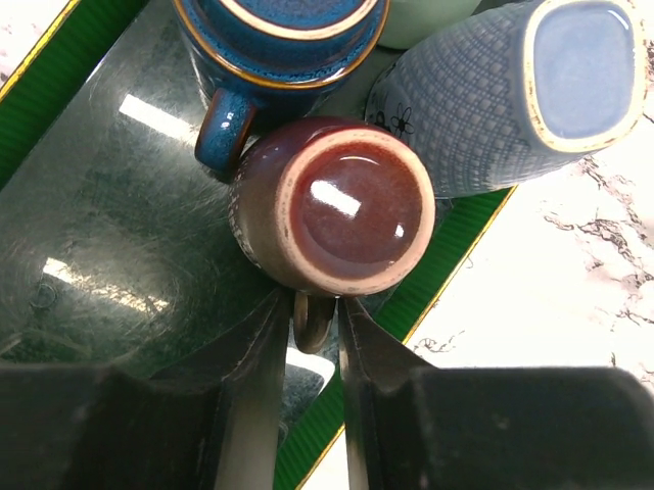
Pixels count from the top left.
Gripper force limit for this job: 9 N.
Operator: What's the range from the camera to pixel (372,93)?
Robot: 180 millimeters
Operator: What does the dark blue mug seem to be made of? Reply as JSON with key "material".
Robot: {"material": "ceramic"}
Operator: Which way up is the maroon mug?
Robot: It is upside down, with its base facing up.
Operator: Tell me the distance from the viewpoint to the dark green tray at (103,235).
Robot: 166 millimeters
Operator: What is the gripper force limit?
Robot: The gripper force limit is 9 N.
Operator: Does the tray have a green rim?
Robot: Yes, the tray has a green rim.
